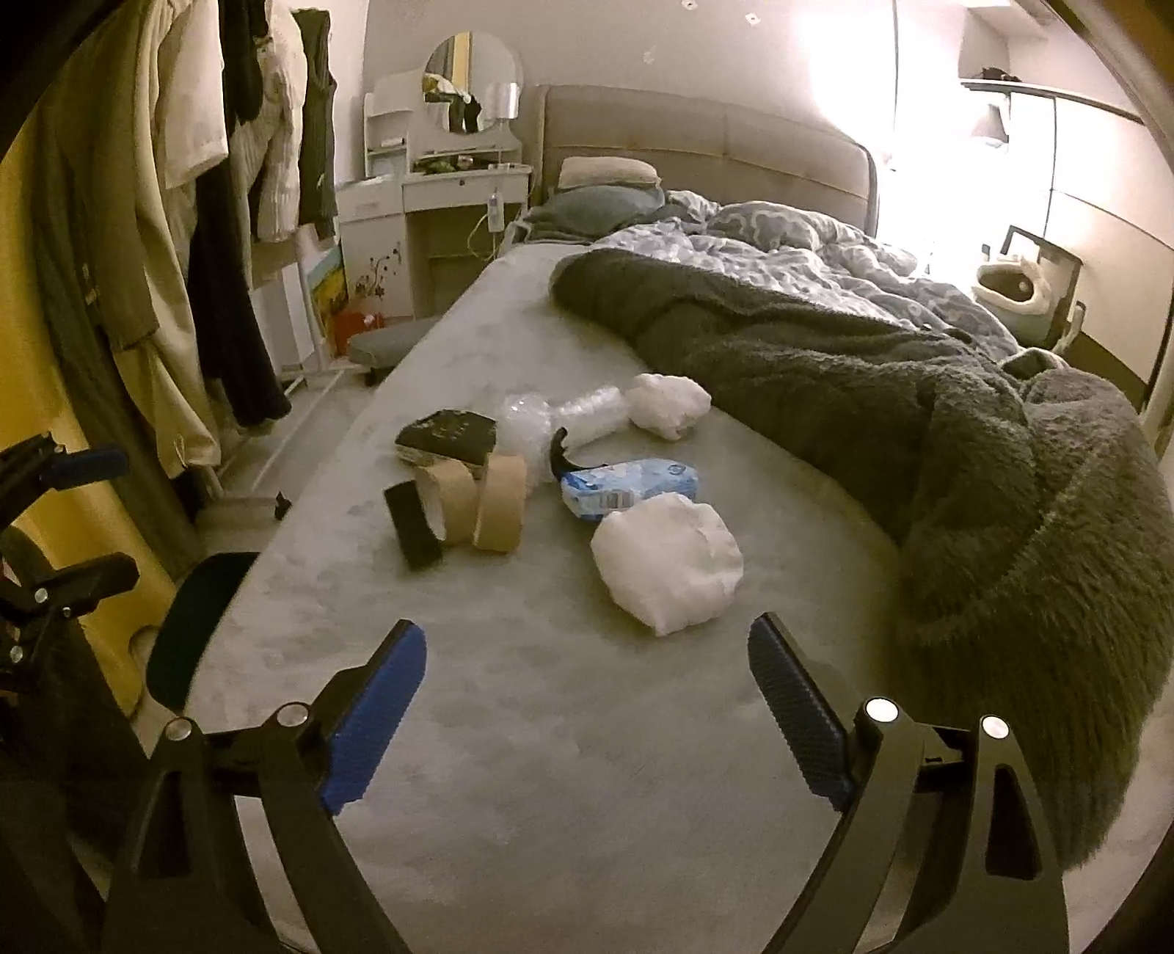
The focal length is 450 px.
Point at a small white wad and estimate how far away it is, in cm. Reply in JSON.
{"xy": [670, 404], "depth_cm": 32.1}
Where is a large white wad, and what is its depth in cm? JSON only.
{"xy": [666, 562], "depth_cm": 20.8}
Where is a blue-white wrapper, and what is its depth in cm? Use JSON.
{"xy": [629, 486], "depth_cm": 25.2}
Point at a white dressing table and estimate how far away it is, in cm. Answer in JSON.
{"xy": [434, 206], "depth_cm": 136.0}
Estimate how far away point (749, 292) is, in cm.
43.2
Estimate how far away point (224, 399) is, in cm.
68.4
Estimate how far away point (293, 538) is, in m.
0.255
